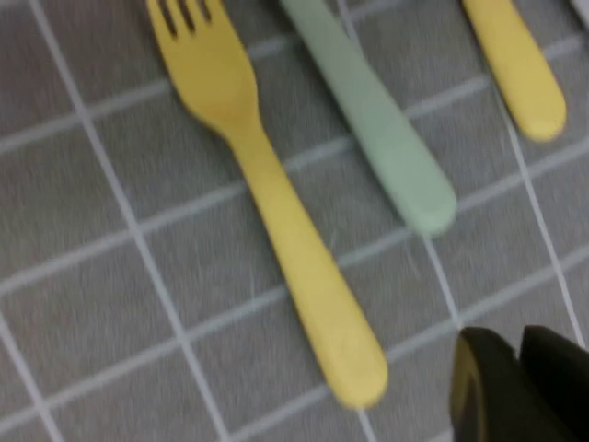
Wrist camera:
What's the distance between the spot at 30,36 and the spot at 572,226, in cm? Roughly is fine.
around 22 cm

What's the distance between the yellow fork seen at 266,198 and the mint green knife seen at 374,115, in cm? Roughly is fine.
around 5 cm

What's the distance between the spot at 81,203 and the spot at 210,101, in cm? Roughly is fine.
around 6 cm

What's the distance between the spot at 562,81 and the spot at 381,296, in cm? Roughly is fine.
around 12 cm

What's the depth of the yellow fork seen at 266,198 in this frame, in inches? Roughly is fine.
around 8 in

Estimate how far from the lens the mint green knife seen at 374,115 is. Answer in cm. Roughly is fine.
around 21 cm

